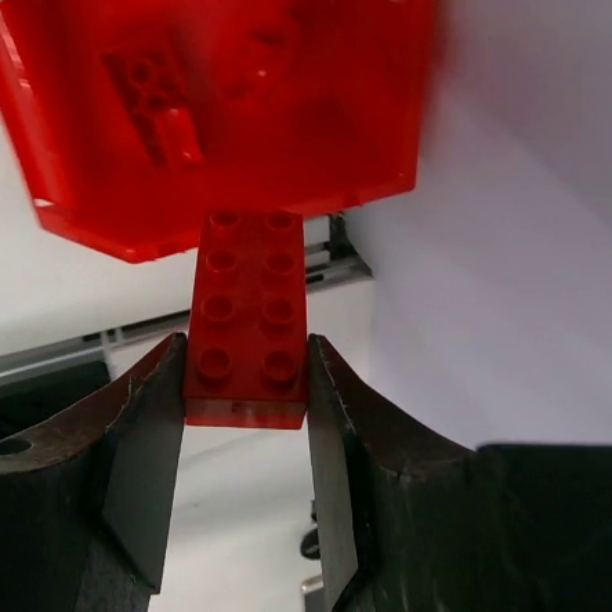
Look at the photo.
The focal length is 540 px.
the red brick grip opening: 30 mm
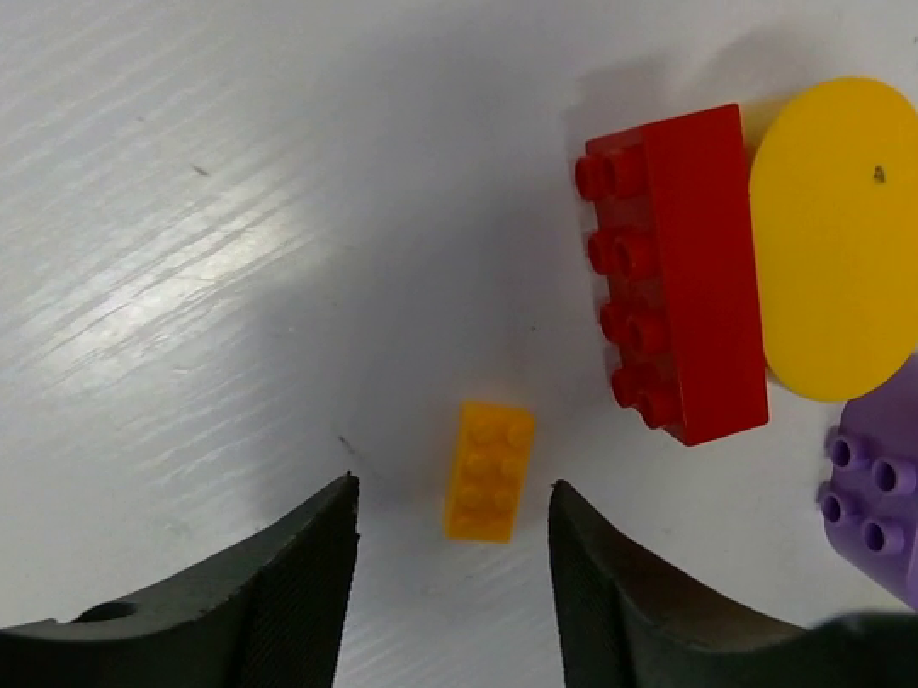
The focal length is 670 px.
the small orange brick near x=490, y=471 grip opening: 18 mm
